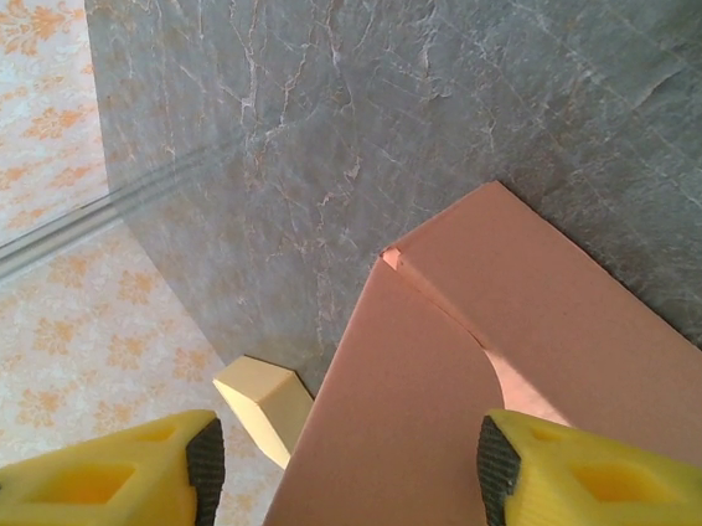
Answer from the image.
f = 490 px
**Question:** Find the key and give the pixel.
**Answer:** can't see any key

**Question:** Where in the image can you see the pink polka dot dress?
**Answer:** not in this picture

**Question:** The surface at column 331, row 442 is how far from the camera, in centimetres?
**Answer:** 9.8cm

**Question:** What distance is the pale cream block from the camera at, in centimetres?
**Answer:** 39.1cm

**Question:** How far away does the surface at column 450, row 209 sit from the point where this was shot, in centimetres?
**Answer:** 12.9cm

